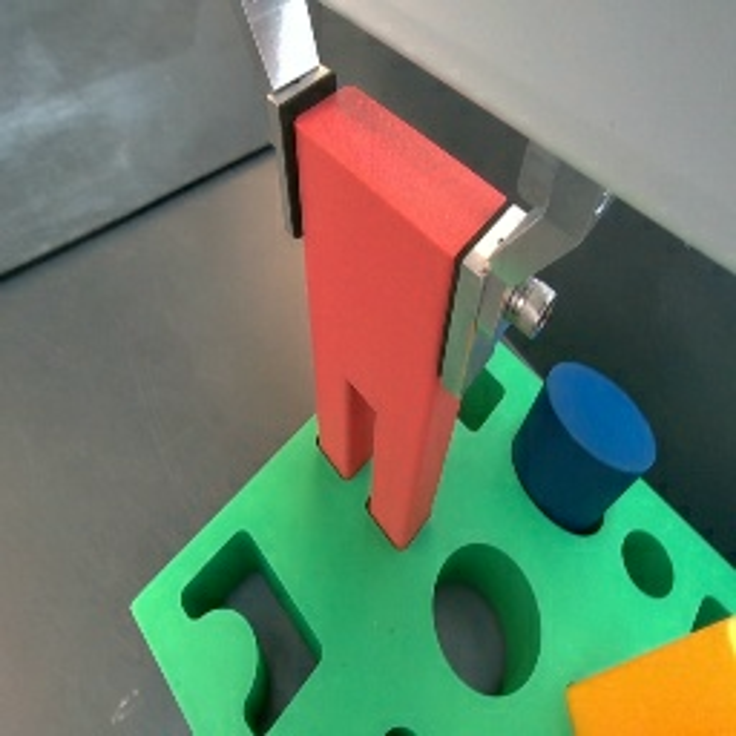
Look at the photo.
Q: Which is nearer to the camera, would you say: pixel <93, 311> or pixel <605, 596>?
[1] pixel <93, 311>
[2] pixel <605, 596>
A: [2]
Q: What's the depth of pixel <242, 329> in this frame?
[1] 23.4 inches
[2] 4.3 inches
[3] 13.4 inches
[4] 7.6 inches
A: [3]
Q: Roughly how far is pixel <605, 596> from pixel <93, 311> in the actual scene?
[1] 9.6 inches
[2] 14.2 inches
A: [2]
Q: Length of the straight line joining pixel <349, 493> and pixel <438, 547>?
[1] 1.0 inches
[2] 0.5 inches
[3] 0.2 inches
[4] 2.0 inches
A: [4]
